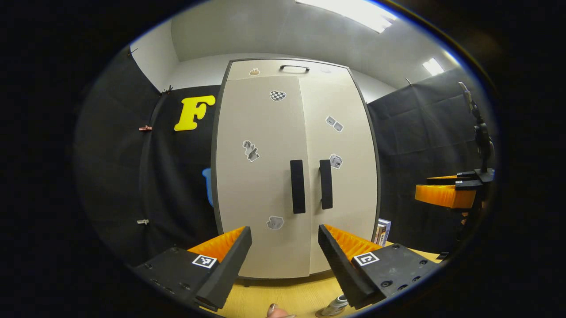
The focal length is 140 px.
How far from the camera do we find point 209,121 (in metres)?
0.90

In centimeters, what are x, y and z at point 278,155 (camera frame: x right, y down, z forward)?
(-1.1, -1.6, 38.4)

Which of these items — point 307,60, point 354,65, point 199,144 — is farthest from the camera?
point 354,65

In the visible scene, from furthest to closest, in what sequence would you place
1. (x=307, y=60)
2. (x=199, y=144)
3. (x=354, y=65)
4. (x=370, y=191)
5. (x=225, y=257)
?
(x=354, y=65) > (x=199, y=144) > (x=307, y=60) > (x=370, y=191) > (x=225, y=257)

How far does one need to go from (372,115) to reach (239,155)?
131.3cm

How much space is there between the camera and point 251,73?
0.44 meters

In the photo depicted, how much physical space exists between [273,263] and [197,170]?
2.616 ft

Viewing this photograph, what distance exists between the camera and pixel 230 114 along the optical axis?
0.40 m

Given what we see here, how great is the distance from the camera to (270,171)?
0.38 metres

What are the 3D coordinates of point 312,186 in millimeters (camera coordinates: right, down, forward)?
(83, 81, 378)

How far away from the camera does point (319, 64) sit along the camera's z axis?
1.537ft

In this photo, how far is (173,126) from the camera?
2.514 feet

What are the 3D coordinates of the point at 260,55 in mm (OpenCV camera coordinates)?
(-270, -1464, 1251)

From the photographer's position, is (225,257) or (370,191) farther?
(370,191)

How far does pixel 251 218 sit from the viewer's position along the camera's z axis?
35.4 centimetres

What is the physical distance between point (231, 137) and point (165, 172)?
739 millimetres

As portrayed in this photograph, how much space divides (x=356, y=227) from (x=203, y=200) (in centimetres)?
90.5

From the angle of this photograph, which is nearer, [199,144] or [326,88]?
[326,88]

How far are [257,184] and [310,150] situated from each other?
18.2cm

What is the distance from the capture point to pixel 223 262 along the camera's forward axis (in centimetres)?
6.9

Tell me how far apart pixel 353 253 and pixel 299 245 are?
13.13 inches

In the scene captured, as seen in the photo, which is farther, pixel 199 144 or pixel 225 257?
pixel 199 144

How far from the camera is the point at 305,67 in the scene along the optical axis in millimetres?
453
